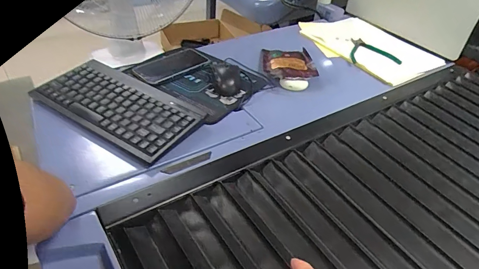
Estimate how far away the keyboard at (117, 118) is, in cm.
60.7
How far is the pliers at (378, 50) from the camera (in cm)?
88.4
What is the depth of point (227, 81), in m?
0.69
